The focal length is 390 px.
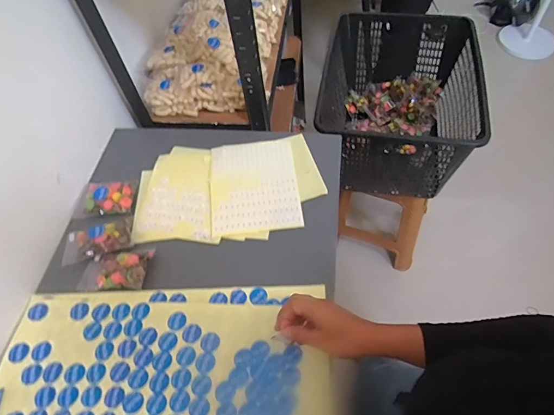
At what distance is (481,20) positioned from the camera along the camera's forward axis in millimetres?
2026

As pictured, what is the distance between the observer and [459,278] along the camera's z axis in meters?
1.641

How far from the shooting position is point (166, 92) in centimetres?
88.1

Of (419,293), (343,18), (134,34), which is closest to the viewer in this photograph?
(134,34)

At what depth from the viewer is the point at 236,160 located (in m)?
0.775

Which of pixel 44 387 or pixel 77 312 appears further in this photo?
pixel 77 312

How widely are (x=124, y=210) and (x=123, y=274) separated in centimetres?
13.0

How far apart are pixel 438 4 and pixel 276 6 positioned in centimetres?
141.0

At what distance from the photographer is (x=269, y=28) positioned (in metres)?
1.008

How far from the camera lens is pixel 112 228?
69.8 centimetres

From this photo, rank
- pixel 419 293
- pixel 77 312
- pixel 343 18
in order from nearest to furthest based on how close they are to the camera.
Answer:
pixel 77 312, pixel 343 18, pixel 419 293

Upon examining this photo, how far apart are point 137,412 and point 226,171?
41.9 centimetres

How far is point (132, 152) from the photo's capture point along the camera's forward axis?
827 millimetres

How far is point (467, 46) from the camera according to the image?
41.70 inches

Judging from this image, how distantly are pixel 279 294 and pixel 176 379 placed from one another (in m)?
0.190

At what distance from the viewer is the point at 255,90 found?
0.802m

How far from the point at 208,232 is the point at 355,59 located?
0.846 metres

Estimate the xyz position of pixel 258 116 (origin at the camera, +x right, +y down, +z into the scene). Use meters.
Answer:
(-0.040, -0.196, 0.850)

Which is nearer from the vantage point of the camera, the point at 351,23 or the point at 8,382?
the point at 8,382

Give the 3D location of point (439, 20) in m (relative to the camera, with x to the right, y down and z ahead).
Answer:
(0.482, -0.555, 1.122)

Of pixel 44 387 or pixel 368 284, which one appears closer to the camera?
pixel 44 387

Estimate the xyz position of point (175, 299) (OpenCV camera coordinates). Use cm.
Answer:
(-16.0, 14.7, 63.7)

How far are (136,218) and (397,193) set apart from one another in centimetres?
73.2
